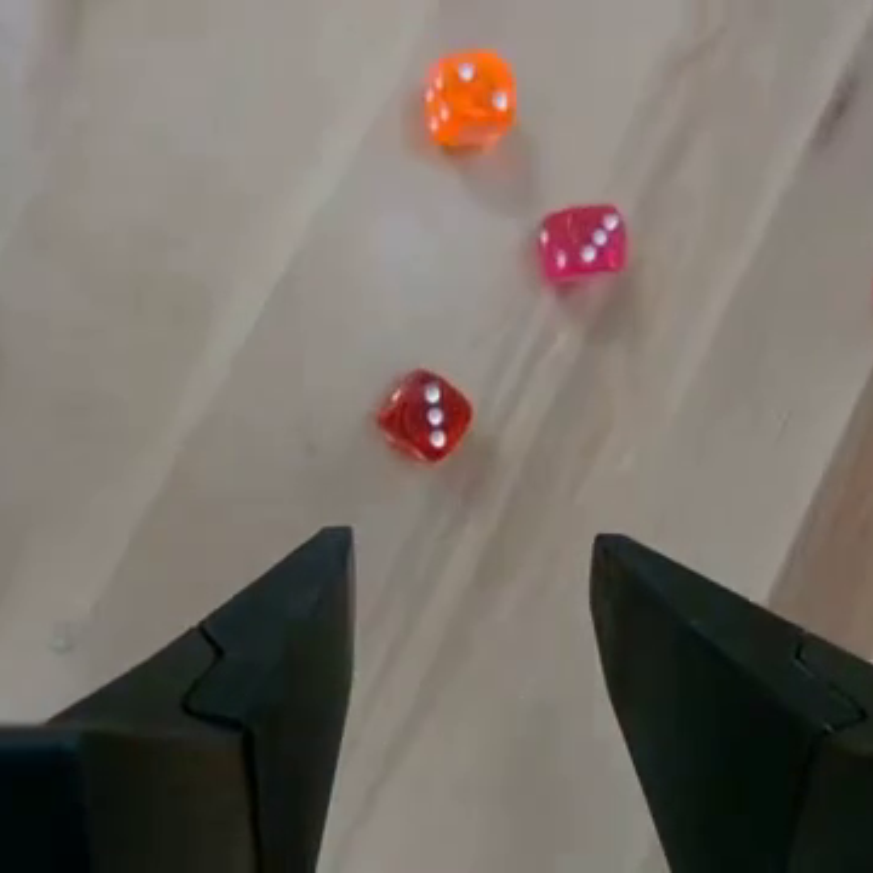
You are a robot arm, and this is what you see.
Prompt: If the pink die at pixel <583, 243> and the red die at pixel <425, 413> were packed in a box in reverse order from how the photo shows them, which side would the pink die at pixel <583, 243> be on, right or left?
Response: left

Prompt: Suppose the pink die at pixel <583, 243> leans over sideways onto the red die at pixel <425, 413>. Which side of the pink die at pixel <583, 243> should be propped, left or right, camera's view?
Response: left

Prompt: Measuring distance in pixels from the image's bottom edge, which of the pink die at pixel <583, 243> or the red die at pixel <425, 413> is closer?
Response: the red die

Prompt: If the image is covered over from the bottom upward, is the red die at pixel <425, 413> hidden before the orange die at pixel <471, 105>?
Response: yes

